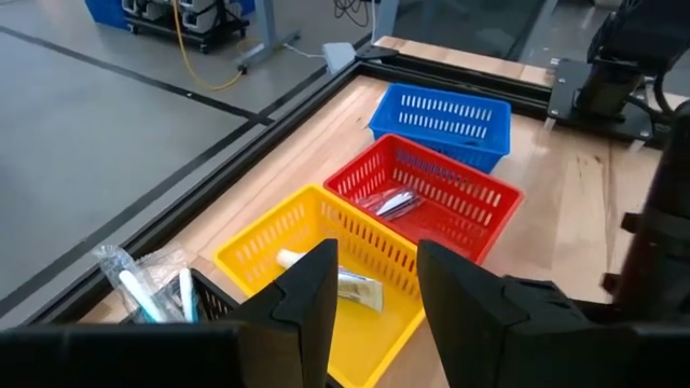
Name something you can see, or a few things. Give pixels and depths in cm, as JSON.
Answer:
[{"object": "tube", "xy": [361, 291], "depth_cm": 28.6}, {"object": "blue basket", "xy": [473, 113], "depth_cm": 44.9}, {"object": "yellow basket", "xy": [259, 243], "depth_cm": 29.8}, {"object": "red basket", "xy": [481, 194], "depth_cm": 34.3}]

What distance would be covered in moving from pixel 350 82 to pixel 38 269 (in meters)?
1.435

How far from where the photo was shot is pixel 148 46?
2.765 meters

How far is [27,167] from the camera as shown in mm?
1700

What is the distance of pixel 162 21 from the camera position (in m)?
2.797

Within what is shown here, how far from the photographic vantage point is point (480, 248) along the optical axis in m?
0.307

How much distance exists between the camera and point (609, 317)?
0.197 metres

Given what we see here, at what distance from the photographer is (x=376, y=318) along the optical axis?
287 mm

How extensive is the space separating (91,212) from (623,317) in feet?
5.943

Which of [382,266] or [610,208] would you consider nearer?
[382,266]

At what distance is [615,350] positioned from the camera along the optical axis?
0.121 feet

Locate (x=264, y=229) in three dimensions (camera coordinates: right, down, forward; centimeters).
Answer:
(-7.1, 2.7, 29.7)

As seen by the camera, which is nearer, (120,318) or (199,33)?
(120,318)

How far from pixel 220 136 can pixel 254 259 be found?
1.762m

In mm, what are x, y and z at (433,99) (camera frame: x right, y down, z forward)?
(113, -128, 458)

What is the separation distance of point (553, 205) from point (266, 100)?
2037 millimetres

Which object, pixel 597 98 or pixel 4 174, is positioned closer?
pixel 597 98

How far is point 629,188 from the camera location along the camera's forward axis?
403 mm
